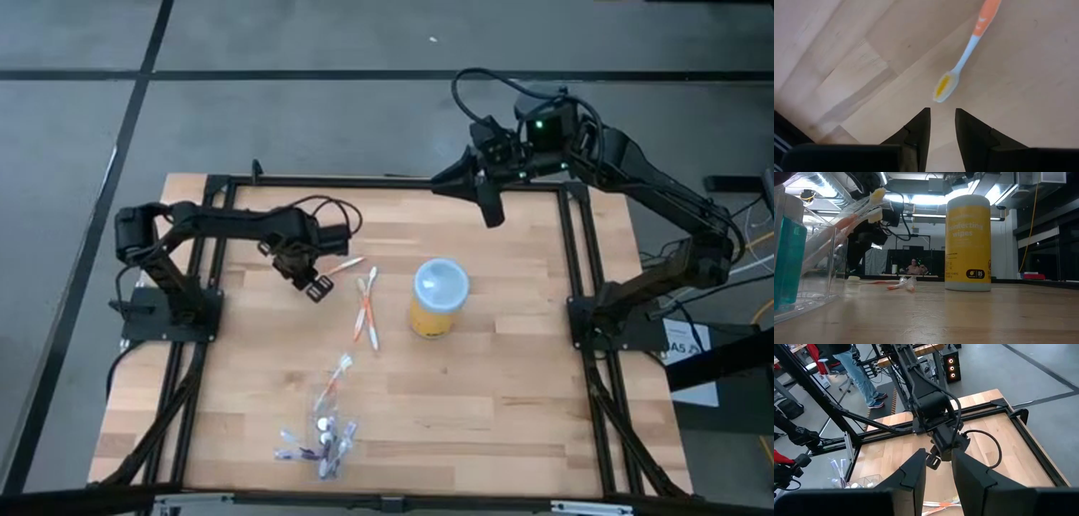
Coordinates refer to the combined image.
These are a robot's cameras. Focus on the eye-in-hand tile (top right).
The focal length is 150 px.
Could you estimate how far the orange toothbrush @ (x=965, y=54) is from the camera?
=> 0.129 m.
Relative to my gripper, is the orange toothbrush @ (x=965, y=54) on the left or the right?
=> Right.
